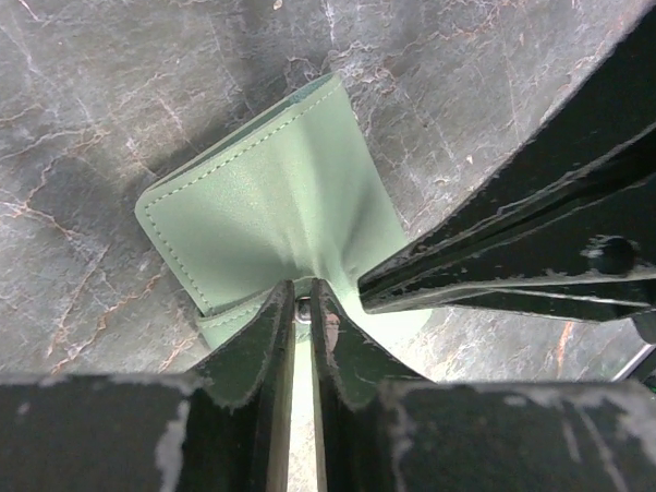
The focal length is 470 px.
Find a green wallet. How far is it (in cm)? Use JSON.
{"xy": [271, 213], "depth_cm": 14.6}
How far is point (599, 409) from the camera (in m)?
0.032
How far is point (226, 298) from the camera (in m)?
0.147
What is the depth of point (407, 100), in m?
0.182
